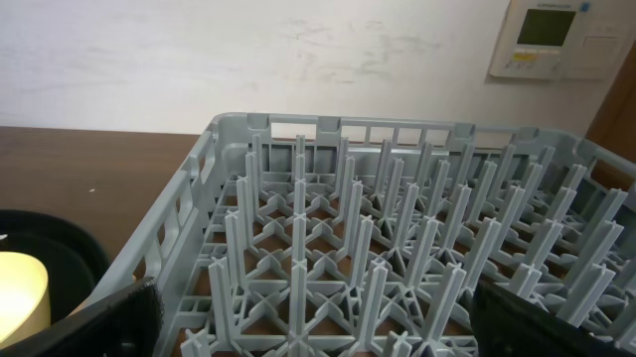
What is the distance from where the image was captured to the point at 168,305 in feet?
0.795

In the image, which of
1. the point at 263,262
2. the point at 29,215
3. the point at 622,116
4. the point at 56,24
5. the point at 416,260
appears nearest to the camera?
the point at 416,260

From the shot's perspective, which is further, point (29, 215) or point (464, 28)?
point (464, 28)

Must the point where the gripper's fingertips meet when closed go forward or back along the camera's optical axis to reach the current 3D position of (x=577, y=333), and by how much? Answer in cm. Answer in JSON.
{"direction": "back", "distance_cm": 3.2}

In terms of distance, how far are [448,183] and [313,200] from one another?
20.4cm

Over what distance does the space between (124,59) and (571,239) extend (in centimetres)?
70.7

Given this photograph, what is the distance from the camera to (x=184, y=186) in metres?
0.284

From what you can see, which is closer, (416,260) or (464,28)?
(416,260)

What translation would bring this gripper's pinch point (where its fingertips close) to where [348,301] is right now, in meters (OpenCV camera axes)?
(0.029, 0.073, 0.182)

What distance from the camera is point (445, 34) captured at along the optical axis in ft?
1.780

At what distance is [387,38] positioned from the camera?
54.2 cm

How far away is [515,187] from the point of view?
1.159ft

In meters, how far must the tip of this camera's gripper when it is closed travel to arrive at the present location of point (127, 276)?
0.150

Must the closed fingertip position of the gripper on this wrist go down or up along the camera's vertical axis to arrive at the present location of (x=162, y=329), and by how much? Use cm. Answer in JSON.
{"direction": "down", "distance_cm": 7.7}

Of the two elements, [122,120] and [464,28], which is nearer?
[464,28]

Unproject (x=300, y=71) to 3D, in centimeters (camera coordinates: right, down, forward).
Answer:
(-2.5, -18.4, 56.3)

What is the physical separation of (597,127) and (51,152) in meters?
0.997

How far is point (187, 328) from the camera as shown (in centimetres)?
25.2

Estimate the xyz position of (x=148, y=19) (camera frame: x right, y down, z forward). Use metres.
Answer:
(-0.269, -0.255, 0.515)

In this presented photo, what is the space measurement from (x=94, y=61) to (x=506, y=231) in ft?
2.196

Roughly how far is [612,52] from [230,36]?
67.0cm

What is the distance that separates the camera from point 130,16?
512 mm

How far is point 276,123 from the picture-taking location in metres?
0.492

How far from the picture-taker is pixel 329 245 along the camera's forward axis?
0.351 metres

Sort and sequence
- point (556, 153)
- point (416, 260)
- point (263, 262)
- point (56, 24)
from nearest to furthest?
point (416, 260) < point (263, 262) < point (556, 153) < point (56, 24)

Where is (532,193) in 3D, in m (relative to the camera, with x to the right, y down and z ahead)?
(0.279, 0.021, 0.412)

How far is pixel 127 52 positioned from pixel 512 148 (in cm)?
61.2
